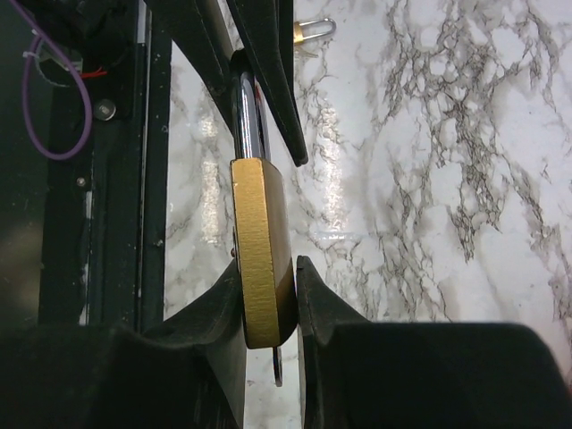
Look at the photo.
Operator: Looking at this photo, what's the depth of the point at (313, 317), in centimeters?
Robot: 8.3 centimeters
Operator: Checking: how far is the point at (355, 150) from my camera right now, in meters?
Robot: 0.453 meters
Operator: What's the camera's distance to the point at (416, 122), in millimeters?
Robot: 454 millimeters
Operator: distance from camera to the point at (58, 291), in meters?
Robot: 0.442 meters
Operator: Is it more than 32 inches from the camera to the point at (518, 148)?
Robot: no
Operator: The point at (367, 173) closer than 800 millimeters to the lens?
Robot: yes
